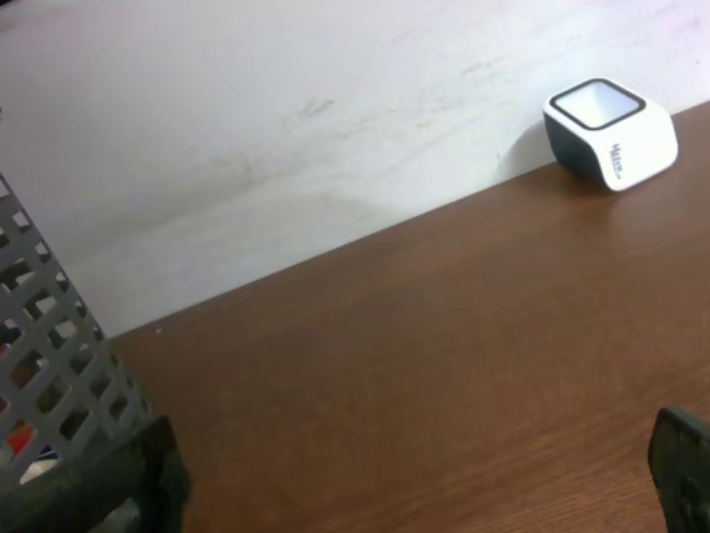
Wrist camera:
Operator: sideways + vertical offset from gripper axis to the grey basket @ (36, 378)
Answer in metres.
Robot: In the end effector's frame, pointing the fingers straight at the grey basket @ (36, 378) calls for a shift of 0.224 m to the left and 0.109 m down.
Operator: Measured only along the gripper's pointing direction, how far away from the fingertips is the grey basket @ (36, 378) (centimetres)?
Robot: 15.1 cm along the approach axis.
